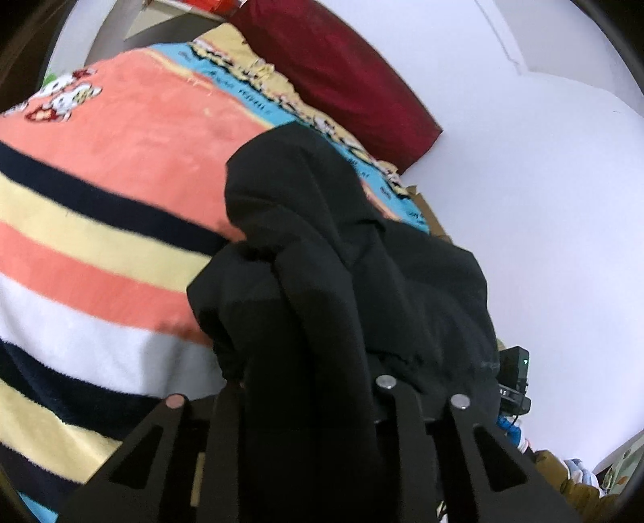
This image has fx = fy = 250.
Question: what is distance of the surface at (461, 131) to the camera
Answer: Approximately 1216 millimeters.

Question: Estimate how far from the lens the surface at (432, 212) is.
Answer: Approximately 1270 millimeters.

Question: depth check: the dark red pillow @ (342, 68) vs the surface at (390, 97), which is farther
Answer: The surface at (390, 97).

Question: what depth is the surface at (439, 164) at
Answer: Approximately 1319 millimeters.

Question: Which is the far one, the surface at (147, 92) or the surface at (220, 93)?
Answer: The surface at (220, 93).

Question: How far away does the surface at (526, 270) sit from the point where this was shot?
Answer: Approximately 779 millimeters.

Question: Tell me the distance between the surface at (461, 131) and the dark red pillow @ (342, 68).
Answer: Approximately 858 millimeters.

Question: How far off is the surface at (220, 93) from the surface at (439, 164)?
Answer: Approximately 1331 millimeters.

